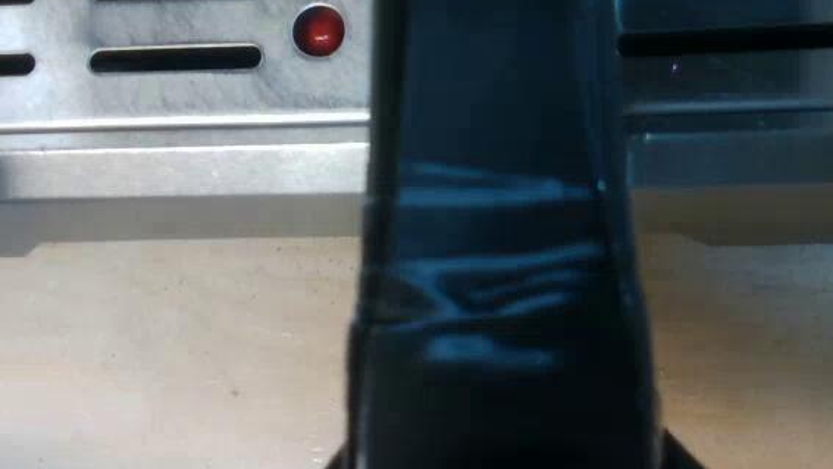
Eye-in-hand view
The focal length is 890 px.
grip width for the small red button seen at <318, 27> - 1.0 cm
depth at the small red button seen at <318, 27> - 18.7 cm
